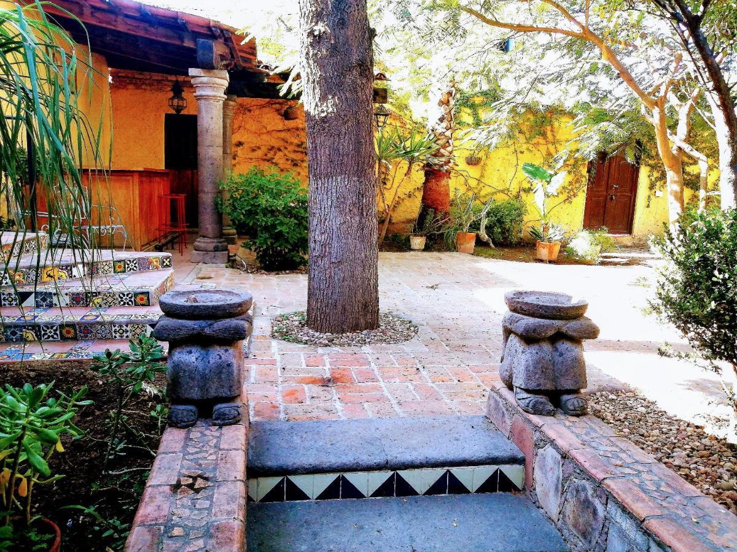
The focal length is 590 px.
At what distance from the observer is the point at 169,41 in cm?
833

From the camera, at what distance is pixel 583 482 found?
2430mm

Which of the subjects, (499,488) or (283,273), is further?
(283,273)

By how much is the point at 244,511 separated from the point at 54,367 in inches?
88.2

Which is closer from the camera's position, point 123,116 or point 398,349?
point 398,349

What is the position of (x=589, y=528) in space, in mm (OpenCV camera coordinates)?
(901, 1028, 2385)

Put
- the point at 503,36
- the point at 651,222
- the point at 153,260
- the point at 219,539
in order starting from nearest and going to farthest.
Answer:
1. the point at 219,539
2. the point at 153,260
3. the point at 503,36
4. the point at 651,222

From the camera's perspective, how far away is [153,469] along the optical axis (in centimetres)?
229

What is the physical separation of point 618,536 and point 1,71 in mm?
2608

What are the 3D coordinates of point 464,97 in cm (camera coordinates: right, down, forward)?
(202, -378, 1242)

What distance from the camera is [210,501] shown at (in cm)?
210

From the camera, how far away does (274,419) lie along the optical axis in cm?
324

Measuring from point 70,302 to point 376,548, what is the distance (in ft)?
11.7

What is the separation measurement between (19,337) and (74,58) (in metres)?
3.65

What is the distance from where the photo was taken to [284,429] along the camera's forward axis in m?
3.05

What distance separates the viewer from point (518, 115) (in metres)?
12.4

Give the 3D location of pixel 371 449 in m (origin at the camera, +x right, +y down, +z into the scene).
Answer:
(0.02, 0.84, 2.83)

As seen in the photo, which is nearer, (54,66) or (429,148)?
(54,66)

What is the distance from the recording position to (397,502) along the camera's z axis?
2.76 metres

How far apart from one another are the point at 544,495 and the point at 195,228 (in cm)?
1091

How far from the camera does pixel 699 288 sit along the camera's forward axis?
327 centimetres

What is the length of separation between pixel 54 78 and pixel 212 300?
1642 mm

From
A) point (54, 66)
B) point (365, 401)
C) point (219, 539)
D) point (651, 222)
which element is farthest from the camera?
point (651, 222)
